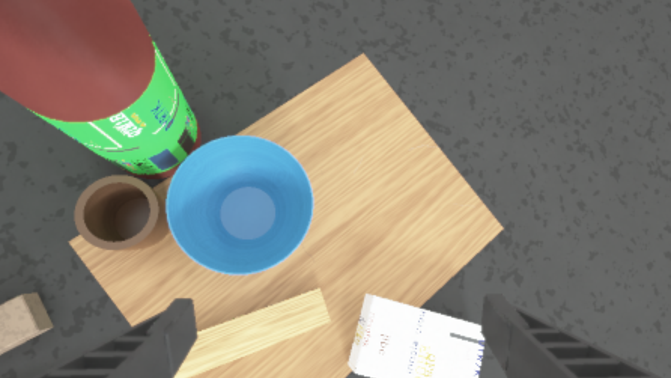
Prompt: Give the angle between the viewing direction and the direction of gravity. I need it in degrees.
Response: 15 degrees

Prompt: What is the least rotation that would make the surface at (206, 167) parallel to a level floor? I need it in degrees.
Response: 62 degrees

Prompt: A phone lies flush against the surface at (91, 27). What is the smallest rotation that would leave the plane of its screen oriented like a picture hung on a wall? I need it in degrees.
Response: 29 degrees

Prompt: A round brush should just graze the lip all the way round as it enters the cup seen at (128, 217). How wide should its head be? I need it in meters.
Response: 0.04 m

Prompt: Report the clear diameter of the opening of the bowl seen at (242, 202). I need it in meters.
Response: 0.09 m

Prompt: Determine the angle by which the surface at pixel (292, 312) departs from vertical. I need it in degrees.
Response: 90 degrees

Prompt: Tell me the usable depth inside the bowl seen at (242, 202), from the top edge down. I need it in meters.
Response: 0.04 m

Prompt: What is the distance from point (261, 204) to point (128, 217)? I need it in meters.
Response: 0.09 m

